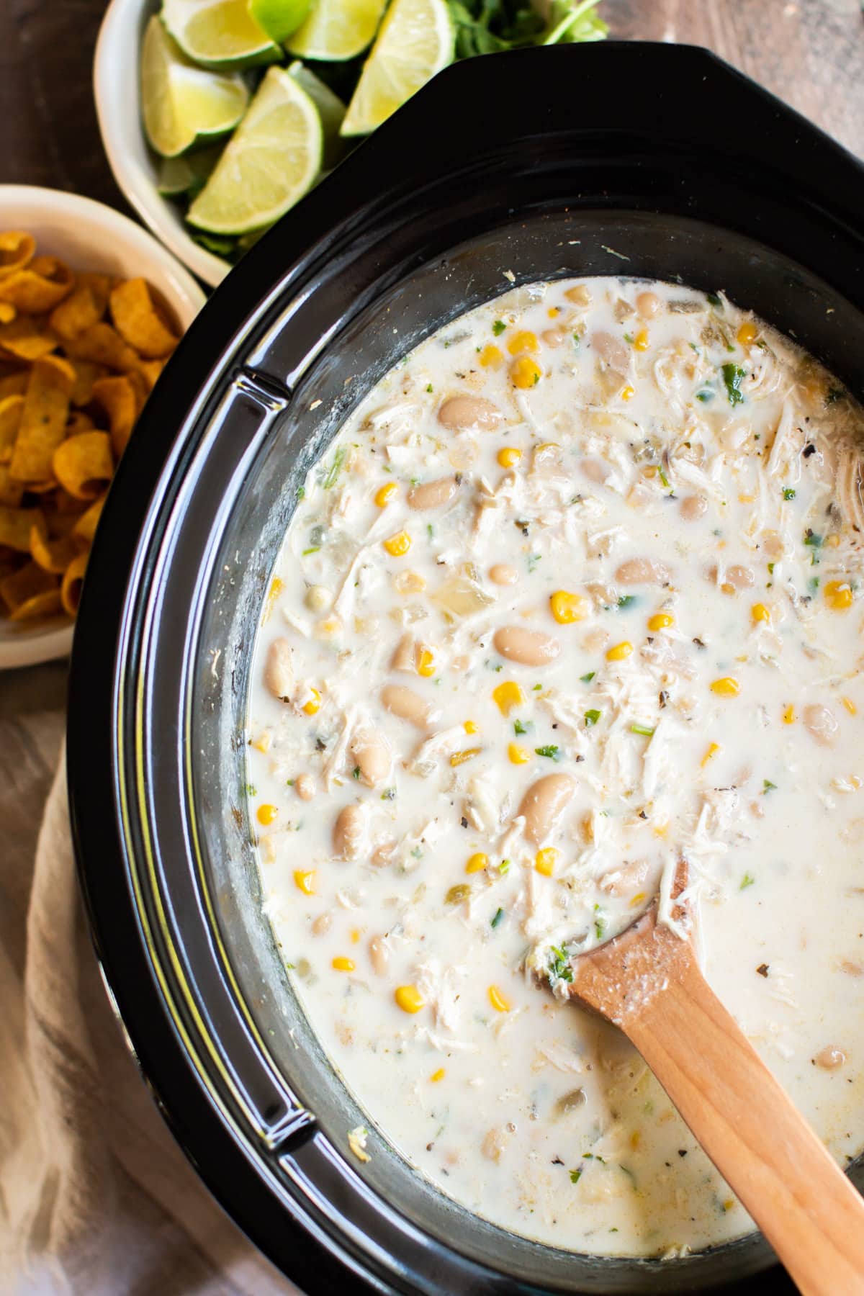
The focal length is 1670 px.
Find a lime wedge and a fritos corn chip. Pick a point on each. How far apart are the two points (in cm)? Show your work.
Lime wedge: pixel (263, 161), depth ≈ 49.6 cm
Fritos corn chip: pixel (43, 419), depth ≈ 50.4 cm
Difference across the image ≈ 10.1 cm
Depth difference = 50.4 − 49.6 = 0.8 cm
Distance = √(difference across the image² + depth difference²) = √(10.1² + 0.8²) = 10.1 cm
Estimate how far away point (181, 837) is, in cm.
40.6
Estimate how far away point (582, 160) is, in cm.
41.1
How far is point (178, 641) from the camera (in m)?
0.41
